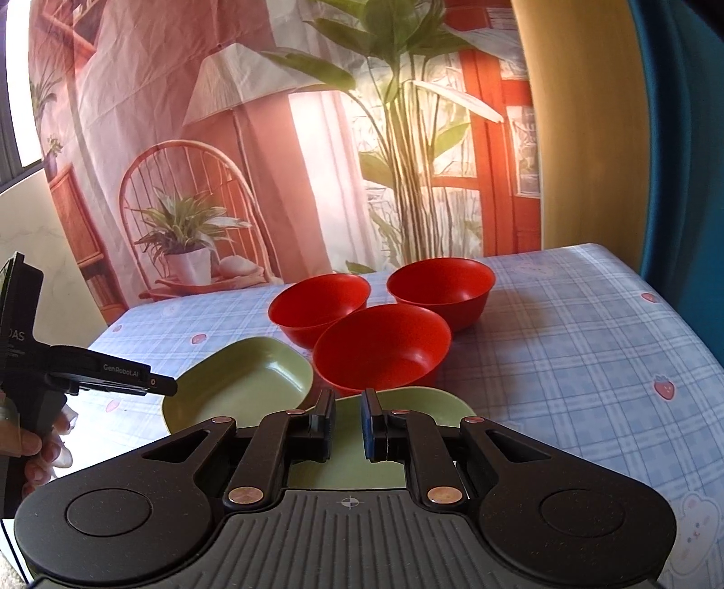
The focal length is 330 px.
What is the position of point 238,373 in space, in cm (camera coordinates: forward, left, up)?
(35.4, 11.9, -6.1)

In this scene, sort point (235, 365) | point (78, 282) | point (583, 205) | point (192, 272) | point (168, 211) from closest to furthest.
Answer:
point (235, 365), point (583, 205), point (168, 211), point (192, 272), point (78, 282)

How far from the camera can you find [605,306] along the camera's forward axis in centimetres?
31.1

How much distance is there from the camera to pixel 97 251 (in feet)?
2.538

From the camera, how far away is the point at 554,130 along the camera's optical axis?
1.447 feet

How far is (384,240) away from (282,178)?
215mm

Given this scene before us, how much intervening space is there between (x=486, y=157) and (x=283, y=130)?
0.336 meters

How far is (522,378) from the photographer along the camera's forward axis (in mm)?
268

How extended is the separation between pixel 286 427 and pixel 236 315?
0.437m

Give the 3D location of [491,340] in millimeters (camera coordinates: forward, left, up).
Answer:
(321, -146, -23)

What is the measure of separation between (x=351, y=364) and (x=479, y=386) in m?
0.119

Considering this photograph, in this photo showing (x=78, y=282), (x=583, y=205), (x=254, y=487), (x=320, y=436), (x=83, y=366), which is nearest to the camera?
(x=254, y=487)

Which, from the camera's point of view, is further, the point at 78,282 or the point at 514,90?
the point at 78,282

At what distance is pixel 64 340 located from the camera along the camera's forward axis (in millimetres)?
909

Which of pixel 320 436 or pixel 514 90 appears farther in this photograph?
pixel 514 90

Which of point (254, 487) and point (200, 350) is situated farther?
point (200, 350)

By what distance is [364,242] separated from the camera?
0.599 m

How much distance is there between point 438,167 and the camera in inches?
19.17

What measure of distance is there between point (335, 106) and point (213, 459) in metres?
0.546

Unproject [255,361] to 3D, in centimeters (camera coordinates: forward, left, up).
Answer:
(35.8, 9.9, -4.8)

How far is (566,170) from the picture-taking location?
1.572 feet

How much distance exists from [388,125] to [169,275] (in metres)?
0.607

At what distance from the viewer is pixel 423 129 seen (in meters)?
0.457
